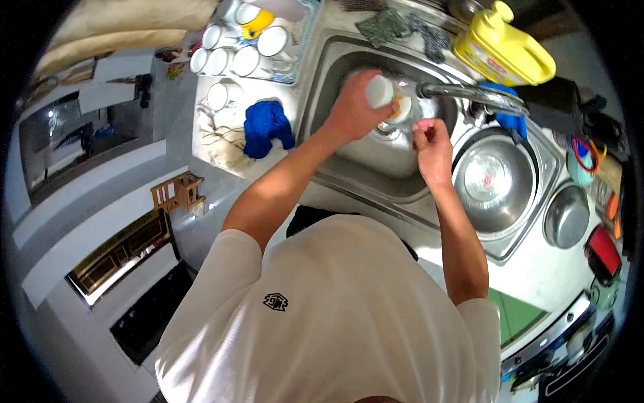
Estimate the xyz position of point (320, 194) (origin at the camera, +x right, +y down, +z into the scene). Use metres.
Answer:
(-0.003, -0.037, 0.568)

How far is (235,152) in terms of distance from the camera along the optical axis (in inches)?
22.12

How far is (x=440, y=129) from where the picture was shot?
31.2cm

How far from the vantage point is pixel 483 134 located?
1.155 ft

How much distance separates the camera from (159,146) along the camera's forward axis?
4.669 feet

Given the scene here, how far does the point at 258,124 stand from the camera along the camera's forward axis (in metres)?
0.475

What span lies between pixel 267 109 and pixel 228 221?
313mm

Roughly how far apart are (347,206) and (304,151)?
260 mm

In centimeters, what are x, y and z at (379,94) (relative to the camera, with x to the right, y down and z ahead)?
(10.0, -19.6, 30.8)

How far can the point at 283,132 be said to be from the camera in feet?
1.667

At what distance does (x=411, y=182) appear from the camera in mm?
603

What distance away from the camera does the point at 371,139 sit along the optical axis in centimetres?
61.3

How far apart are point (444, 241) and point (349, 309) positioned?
0.835 ft

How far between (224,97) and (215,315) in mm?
512

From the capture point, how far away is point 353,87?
324 millimetres

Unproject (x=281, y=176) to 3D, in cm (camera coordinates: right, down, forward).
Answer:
(-6.0, -4.8, 31.0)
